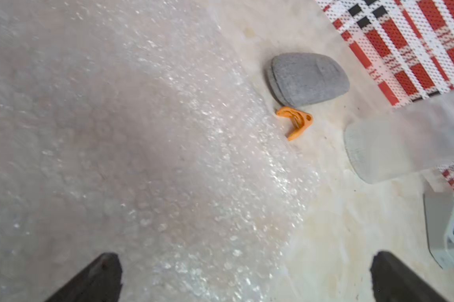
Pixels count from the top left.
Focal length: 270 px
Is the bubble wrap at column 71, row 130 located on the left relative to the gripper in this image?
yes
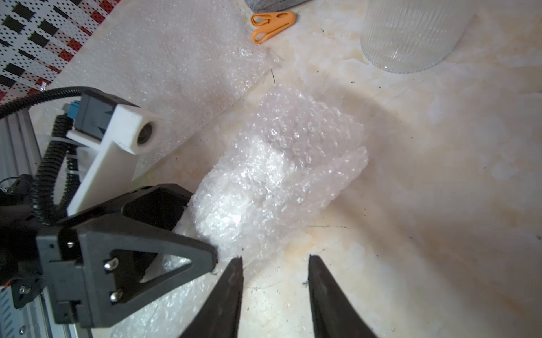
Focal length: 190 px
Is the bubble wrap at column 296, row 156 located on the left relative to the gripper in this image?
no
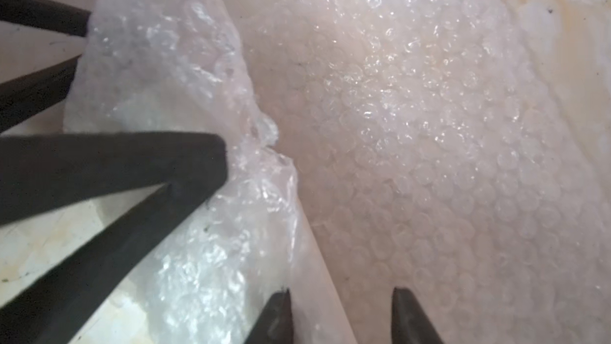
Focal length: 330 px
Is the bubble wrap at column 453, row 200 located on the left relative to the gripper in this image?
no
